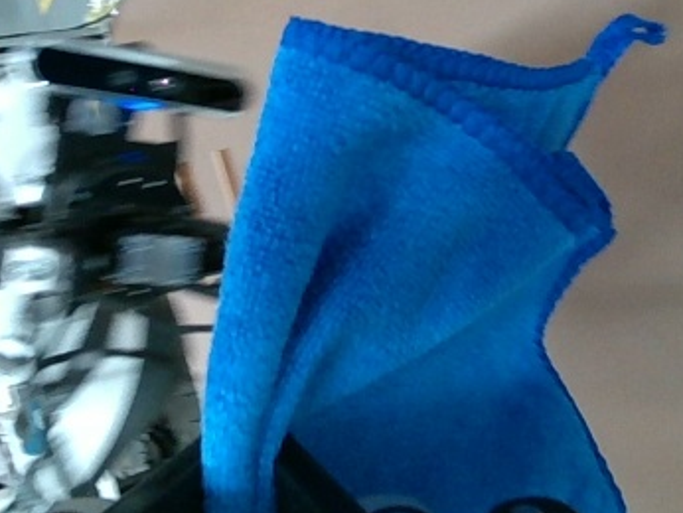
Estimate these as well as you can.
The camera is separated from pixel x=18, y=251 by 26 centimetres.
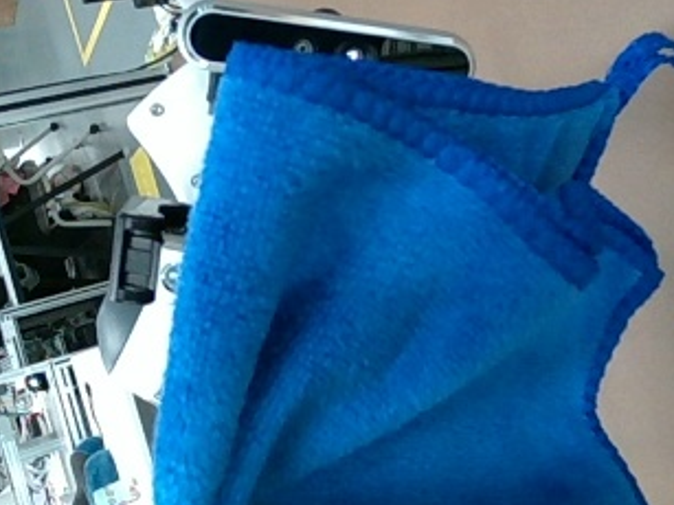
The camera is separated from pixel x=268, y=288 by 13 centimetres.
